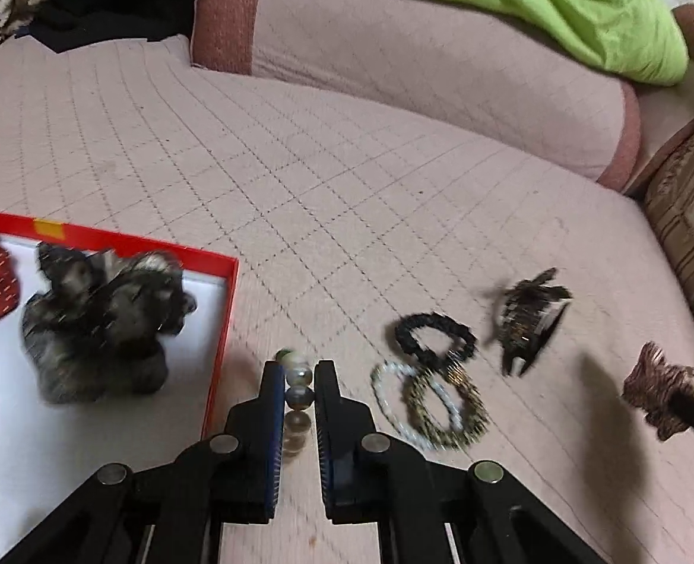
**Question:** What's the depth of pixel (330, 11) in this frame?
**Answer:** 375 mm

**Question:** Pixel (178, 114) vs pixel (565, 389), which is nearer the lens?
**Answer:** Pixel (565, 389)

**Question:** Can you tell me which is farther away, pixel (444, 435) or pixel (402, 221)?
**Answer:** Pixel (402, 221)

